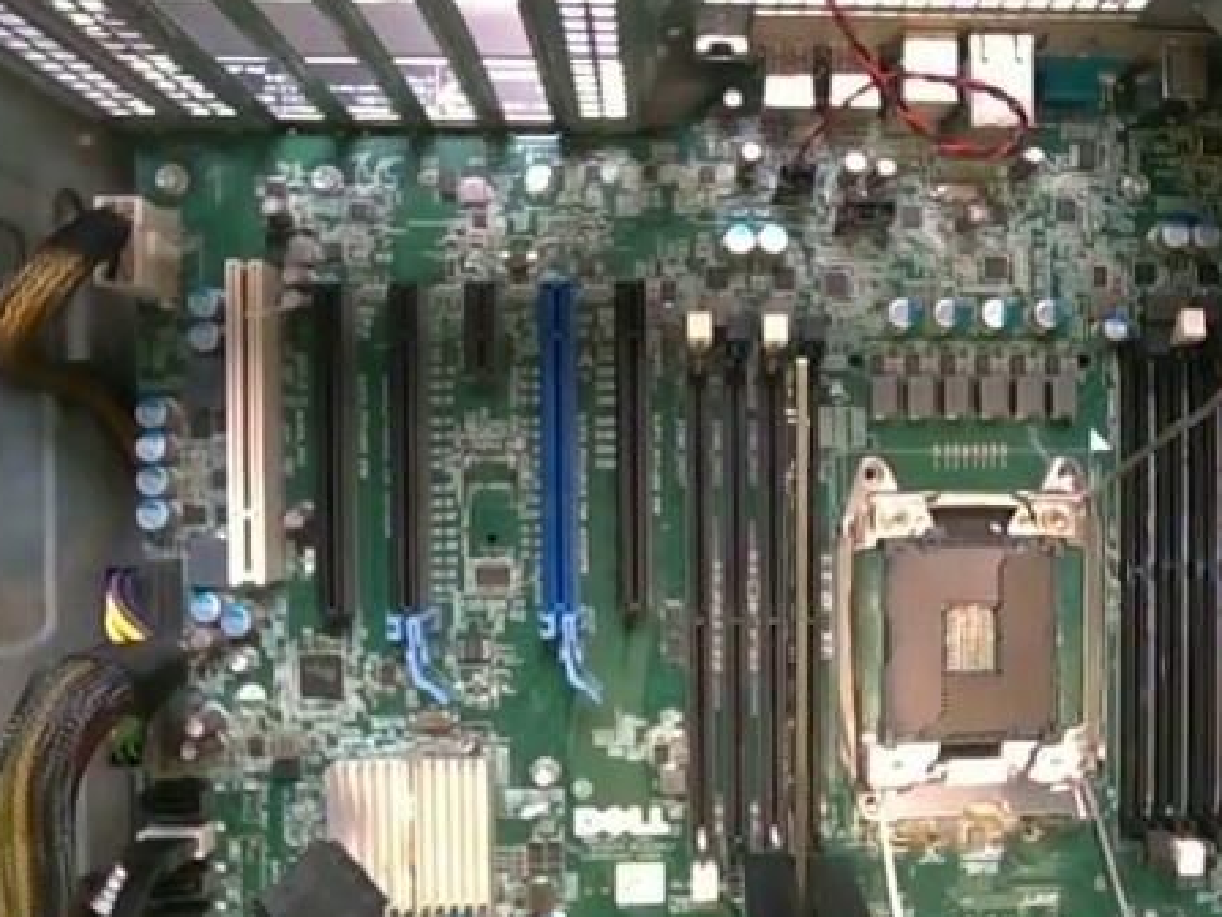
Planning a pinch grasp on the CPU socket seen at (969, 702): how wide is it (metres)?
Answer:
About 0.077 meters
What depth would a depth sensor at the camera report for the CPU socket seen at (969, 702) (metres)?
Answer:
About 0.307 meters
